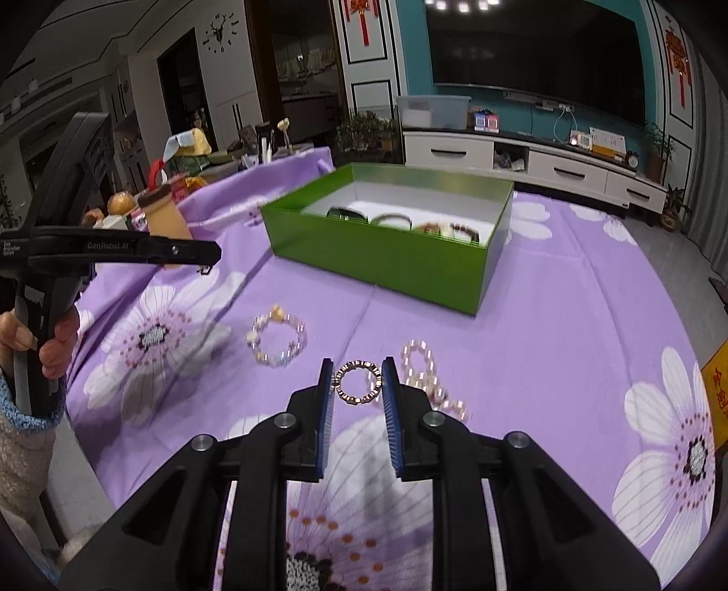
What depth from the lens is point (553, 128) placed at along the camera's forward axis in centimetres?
135.8

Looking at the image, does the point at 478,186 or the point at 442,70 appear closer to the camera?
the point at 478,186

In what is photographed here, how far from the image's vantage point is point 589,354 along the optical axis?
18.4 centimetres

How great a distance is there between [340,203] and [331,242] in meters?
0.194

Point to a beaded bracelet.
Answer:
(278, 341)

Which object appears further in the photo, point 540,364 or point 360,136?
point 360,136

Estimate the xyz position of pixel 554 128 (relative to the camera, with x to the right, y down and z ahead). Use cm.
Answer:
(136.5, -117.4, 134.2)

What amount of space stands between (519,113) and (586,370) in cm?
205.5

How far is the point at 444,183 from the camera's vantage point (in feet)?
1.226

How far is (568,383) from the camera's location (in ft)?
0.557

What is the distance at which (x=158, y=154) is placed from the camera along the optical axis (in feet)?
8.536

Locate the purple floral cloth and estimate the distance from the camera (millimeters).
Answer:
(569, 318), 219 millimeters

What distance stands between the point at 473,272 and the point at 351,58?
2.267 metres

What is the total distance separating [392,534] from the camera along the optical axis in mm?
117

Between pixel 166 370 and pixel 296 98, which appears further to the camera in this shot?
pixel 296 98

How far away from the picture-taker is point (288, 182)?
50.7 cm

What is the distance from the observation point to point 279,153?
0.563 metres

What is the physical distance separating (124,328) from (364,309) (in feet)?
1.081

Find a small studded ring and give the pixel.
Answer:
[357, 381]

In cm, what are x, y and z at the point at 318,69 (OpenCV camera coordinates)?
(-59.1, -320.8, 298.5)
